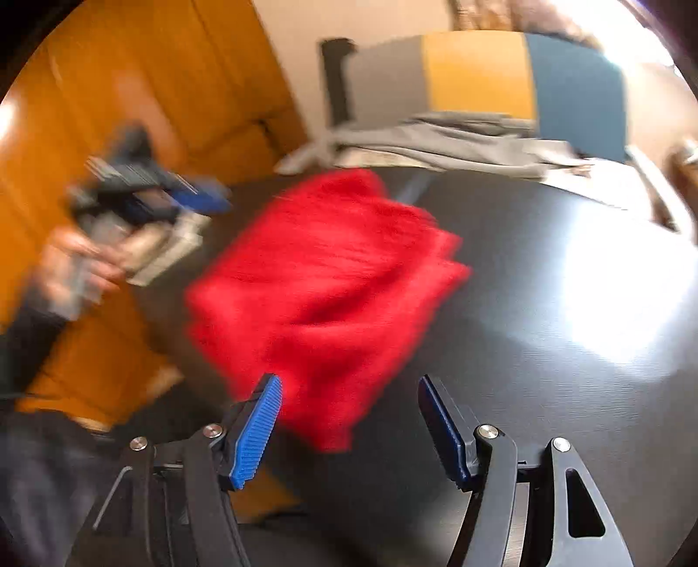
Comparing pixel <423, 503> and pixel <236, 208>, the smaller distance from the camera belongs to pixel <423, 503>.
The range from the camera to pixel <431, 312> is 0.240 m.
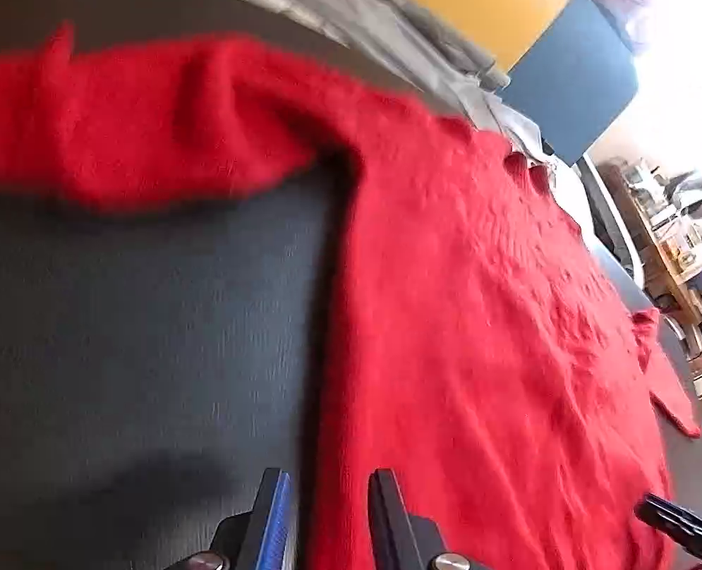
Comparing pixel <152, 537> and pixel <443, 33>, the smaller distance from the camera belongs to pixel <152, 537>.
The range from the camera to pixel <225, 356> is 0.177 m.
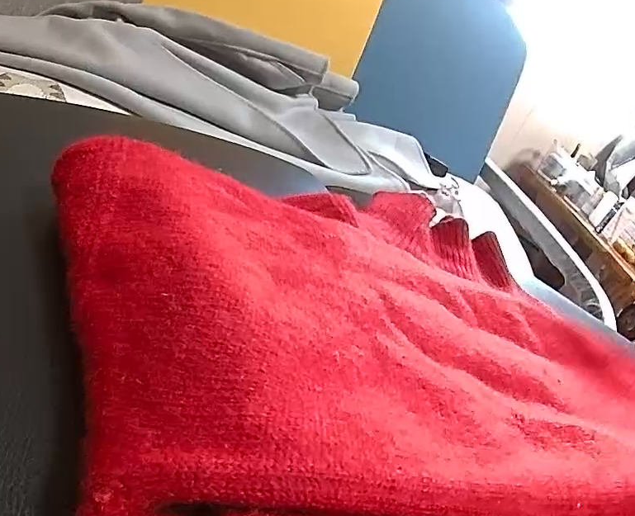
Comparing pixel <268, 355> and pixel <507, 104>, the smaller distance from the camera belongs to pixel <268, 355>.
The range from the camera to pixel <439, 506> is 0.125 m.
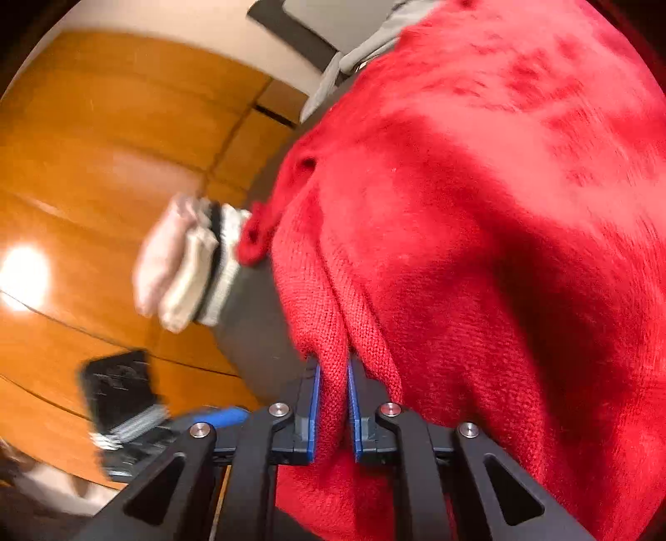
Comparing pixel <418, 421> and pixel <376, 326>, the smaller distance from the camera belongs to pixel <418, 421>.
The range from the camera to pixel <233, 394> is 1.007 m.
